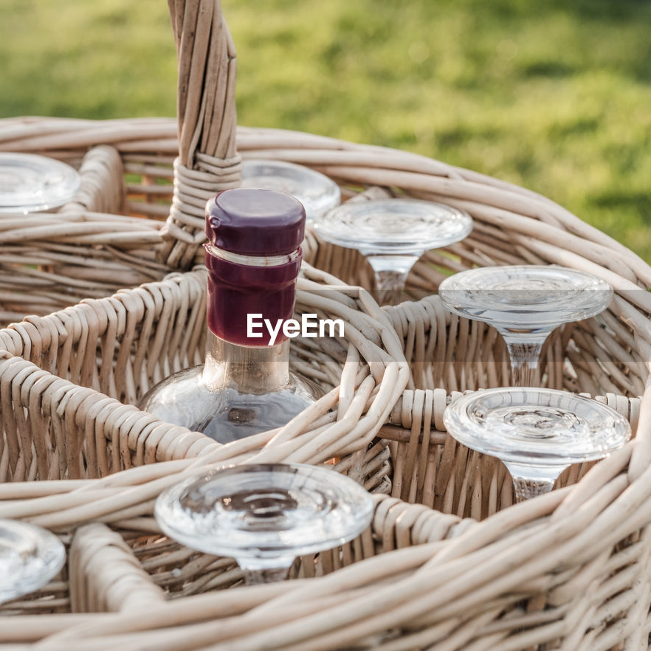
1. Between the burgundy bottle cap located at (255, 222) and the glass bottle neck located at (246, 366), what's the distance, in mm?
Close to 70 mm.
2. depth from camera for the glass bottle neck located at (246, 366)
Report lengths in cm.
About 62.4 cm from the camera.
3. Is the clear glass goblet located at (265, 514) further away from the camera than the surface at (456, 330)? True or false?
False.
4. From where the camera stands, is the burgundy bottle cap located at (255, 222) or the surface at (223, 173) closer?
the burgundy bottle cap located at (255, 222)
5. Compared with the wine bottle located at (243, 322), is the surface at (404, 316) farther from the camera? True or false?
True.
